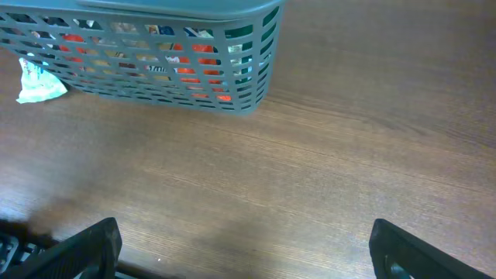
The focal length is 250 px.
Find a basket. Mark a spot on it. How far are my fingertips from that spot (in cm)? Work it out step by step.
Where the fingertips would meet: at (245, 230), depth ≈ 9.5 cm
Basket: at (159, 53), depth ≈ 26.3 cm
Forward = object depth − fingertip depth = 26.3 − 9.5 = 16.8 cm
Right of the fingertips ≈ -9.1 cm
Down from the fingertips ≈ -12.5 cm
Distance = √(forward² + right² + down²) = √(16.8² + (-9.1)² + (-12.5)²) = 22.8 cm
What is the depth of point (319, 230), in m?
0.376
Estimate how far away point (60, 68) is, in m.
0.346
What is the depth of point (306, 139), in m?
0.426
